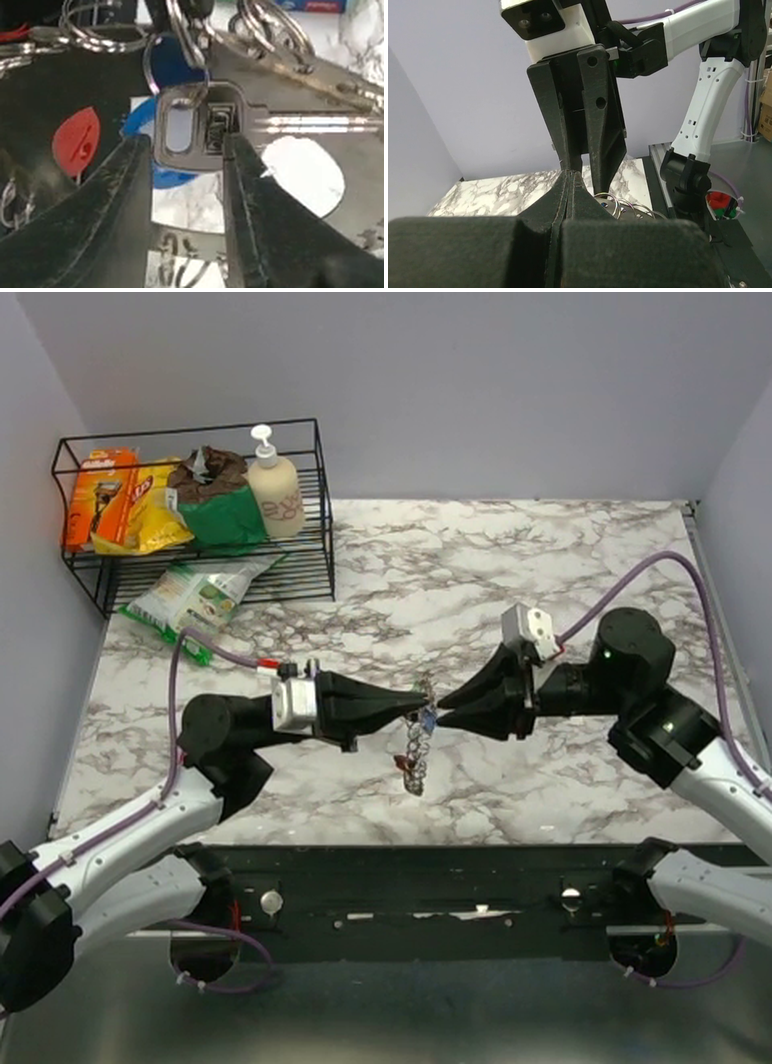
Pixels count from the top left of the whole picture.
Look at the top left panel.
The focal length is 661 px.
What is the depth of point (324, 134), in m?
0.162
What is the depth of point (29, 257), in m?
0.081
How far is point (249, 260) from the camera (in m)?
0.083
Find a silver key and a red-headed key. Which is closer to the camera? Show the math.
Silver key: pixel (257, 119), depth ≈ 15.8 cm
Red-headed key: pixel (74, 144), depth ≈ 17.8 cm
Compare the depths: 15.8 < 17.8
Answer: silver key
